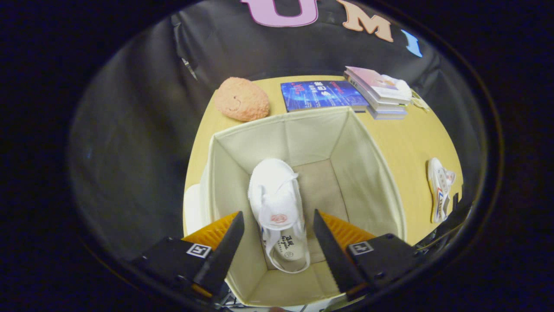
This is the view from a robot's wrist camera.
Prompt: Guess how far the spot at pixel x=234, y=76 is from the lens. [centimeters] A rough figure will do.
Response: Approximately 56 cm.

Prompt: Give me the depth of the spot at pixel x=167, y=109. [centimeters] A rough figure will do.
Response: I'd say 45 cm.

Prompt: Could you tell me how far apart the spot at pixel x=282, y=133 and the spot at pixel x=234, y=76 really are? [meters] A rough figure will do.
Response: My estimate is 0.60 m.

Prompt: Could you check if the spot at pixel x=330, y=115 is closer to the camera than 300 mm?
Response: yes

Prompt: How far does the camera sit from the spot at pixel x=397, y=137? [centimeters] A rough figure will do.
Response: That's 33 cm.

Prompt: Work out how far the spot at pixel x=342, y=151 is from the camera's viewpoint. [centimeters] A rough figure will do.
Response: Maybe 24 cm.

